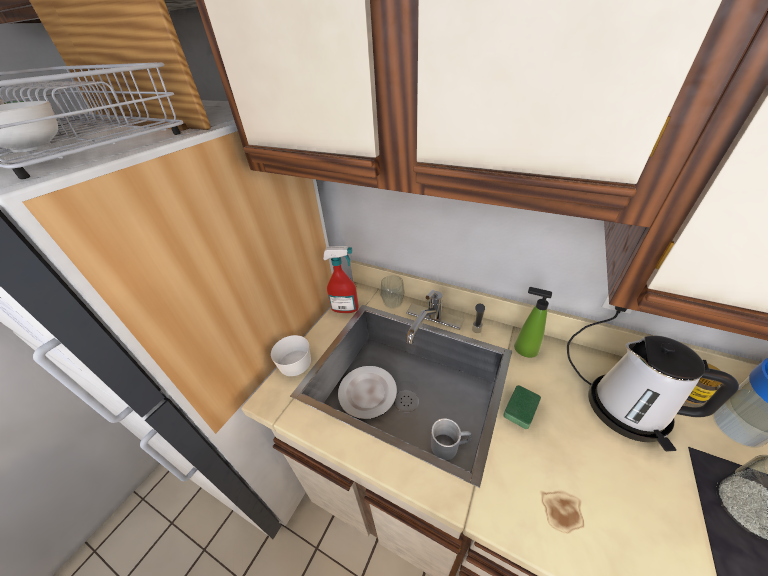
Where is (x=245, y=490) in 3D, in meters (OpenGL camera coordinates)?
(-0.471, -0.689, -1.066)

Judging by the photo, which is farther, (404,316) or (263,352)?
(404,316)

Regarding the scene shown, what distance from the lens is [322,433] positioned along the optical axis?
0.82m

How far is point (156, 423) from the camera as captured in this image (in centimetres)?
71.0

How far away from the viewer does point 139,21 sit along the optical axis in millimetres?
573

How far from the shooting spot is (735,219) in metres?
0.39

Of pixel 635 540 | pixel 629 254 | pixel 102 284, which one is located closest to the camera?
pixel 629 254

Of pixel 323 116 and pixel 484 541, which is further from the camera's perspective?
pixel 484 541

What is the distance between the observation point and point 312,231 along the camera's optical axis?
1.04 m

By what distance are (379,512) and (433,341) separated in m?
0.55

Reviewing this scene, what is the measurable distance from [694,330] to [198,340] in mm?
1266

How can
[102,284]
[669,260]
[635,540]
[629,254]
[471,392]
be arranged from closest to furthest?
[669,260] < [629,254] < [102,284] < [635,540] < [471,392]

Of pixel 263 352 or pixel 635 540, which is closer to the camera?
pixel 635 540

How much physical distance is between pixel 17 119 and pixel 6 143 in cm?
4.5

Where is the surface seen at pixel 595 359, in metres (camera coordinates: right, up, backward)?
(0.638, -0.216, -0.945)

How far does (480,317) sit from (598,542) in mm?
576

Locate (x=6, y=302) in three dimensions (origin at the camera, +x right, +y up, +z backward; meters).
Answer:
(-0.651, -0.025, -0.541)

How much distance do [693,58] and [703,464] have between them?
845 mm

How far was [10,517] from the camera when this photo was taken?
1.15 meters

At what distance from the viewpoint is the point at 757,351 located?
2.583 feet

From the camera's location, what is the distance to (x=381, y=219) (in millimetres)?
1071

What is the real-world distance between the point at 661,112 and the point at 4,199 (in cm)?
84.6

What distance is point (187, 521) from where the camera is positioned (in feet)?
4.77
